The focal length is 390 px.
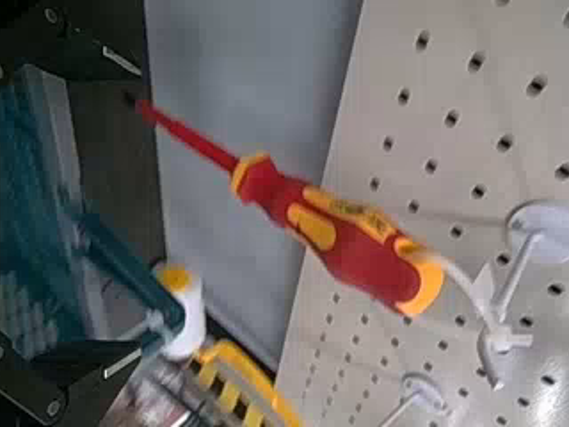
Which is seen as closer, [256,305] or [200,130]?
[200,130]

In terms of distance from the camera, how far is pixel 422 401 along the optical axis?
293 mm

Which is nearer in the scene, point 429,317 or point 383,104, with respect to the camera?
point 383,104

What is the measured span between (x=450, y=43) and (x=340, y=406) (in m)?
0.346

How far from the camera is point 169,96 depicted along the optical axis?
16.23 inches

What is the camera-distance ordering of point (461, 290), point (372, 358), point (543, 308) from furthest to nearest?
point (372, 358) > point (461, 290) > point (543, 308)

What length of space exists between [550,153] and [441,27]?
0.078 metres

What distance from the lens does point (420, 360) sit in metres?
0.278

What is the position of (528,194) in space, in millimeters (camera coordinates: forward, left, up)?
(178, -120, 9)

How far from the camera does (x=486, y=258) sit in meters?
0.208

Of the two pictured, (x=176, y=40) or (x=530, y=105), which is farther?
(x=176, y=40)

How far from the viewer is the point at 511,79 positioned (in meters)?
0.164

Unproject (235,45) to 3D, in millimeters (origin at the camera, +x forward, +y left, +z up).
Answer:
(315, 38, 135)

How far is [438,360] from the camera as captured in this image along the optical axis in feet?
0.871

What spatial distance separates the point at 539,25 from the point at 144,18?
0.351m

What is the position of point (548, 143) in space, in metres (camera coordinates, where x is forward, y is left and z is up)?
(0.163, -0.120, 0.032)

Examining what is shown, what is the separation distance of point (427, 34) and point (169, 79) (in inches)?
11.29

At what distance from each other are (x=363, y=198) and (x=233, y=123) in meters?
0.161

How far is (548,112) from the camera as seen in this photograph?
0.521 feet

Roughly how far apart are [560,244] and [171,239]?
48.8 cm

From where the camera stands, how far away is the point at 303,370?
404mm

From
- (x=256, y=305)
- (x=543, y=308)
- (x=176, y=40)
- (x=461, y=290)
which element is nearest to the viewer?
(x=543, y=308)

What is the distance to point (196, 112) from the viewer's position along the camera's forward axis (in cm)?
39.1
